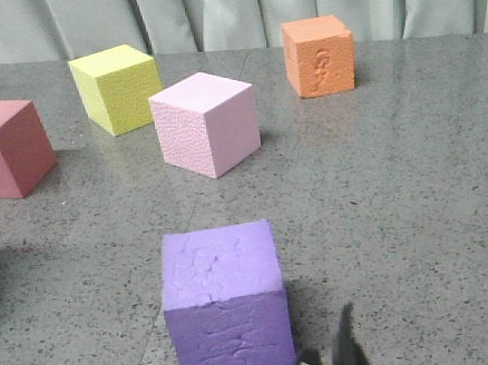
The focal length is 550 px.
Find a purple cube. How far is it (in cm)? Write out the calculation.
Location: (226, 313)
Endpoints: (165, 314), (285, 296)
Size in the image = √((285 - 165)² + (314 - 296)²) = 121 px
Actual size ≈ 5.7 cm
Distance = focal length × actual size / size in the image = 550 × 5.7 / 121 = 25.9 cm
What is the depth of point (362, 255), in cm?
36.8
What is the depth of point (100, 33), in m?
0.698
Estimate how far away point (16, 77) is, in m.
0.679
